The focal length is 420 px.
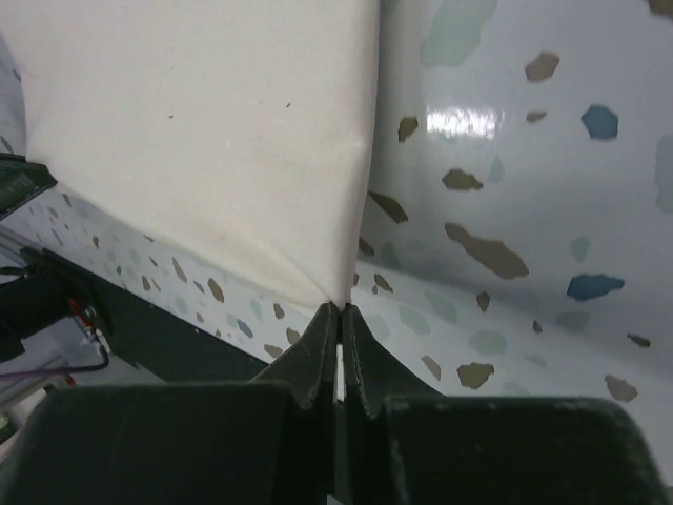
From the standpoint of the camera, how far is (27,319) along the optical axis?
450 mm

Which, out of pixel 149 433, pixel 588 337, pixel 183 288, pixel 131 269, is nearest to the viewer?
pixel 149 433

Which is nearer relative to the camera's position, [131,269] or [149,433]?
[149,433]

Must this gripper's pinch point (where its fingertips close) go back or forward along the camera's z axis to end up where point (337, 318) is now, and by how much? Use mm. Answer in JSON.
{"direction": "back", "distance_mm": 26}

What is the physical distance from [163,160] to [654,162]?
19.4cm

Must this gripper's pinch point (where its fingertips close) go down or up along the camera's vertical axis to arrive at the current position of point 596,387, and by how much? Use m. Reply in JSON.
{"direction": "down", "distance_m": 0.026}

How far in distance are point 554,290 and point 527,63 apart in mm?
70

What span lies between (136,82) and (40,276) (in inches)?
15.56

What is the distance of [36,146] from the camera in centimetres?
25.7

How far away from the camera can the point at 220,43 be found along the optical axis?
15.7 cm

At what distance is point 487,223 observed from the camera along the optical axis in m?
0.136

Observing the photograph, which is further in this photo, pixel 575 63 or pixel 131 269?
pixel 131 269

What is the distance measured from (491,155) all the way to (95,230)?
0.361 meters

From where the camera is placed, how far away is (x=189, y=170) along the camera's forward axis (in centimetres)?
19.1

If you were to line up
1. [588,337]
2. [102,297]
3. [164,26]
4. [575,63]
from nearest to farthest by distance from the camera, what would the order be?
1. [575,63]
2. [588,337]
3. [164,26]
4. [102,297]

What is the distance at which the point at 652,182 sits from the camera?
103 millimetres

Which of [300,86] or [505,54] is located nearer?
[505,54]

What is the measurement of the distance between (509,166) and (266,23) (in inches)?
3.81

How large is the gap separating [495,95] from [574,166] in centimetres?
2.9

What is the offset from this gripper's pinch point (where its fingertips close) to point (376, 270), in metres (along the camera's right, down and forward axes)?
(0.015, -0.013, 0.028)

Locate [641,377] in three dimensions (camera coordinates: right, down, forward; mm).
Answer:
(94, 37, 129)

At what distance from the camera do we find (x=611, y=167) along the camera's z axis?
4.20 inches

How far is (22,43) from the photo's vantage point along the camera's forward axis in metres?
0.230

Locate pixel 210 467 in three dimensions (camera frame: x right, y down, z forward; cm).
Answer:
(-1.0, 1.5, 3.0)

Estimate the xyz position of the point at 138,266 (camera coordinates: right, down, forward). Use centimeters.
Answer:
(-17.3, 0.6, 34.4)

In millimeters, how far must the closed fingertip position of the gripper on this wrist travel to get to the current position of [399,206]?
43

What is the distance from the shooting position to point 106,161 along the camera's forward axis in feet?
0.749
